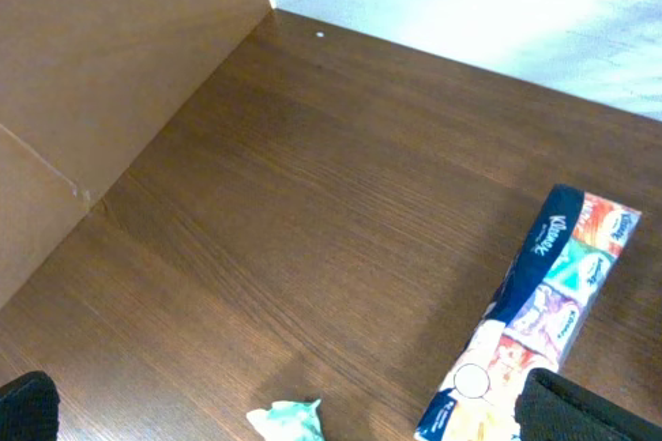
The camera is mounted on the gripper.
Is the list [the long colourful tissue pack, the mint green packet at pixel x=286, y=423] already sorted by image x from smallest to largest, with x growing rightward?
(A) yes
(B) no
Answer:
(B)
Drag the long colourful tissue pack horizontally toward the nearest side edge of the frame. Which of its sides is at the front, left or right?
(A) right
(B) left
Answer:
(A)
